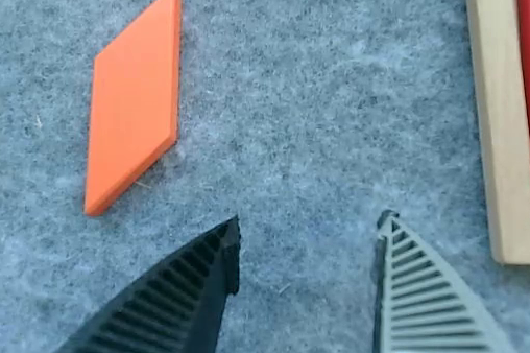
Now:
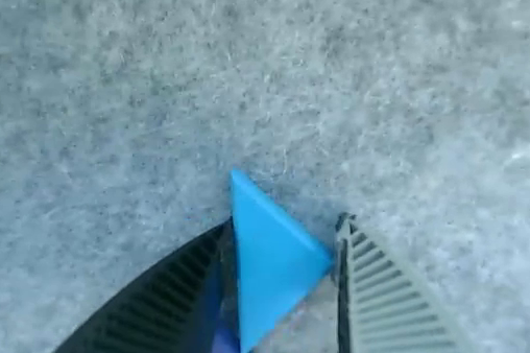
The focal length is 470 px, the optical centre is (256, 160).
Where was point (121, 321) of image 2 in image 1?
on the gripper
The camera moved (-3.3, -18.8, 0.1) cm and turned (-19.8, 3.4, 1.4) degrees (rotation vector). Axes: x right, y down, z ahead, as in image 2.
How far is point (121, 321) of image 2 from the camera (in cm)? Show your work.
Match in image 1: it moves with the camera, so can't triangulate
Depth ~ 9.0 cm
